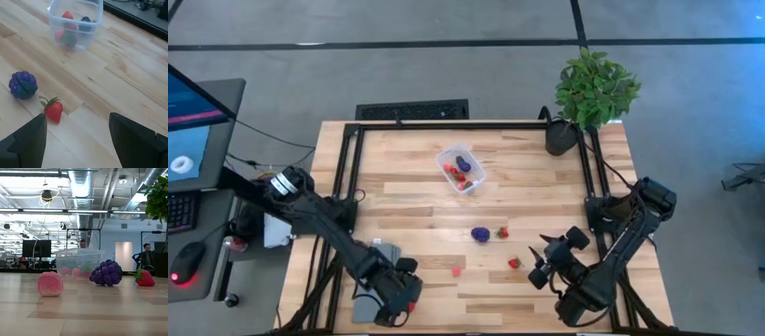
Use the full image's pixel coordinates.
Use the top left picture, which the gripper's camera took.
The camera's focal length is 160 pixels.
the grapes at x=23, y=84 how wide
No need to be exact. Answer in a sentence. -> The real-world width of the grapes at x=23, y=84 is close to 5 centimetres.
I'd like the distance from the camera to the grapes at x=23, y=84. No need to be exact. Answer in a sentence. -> The range from the camera to the grapes at x=23, y=84 is 27 centimetres.
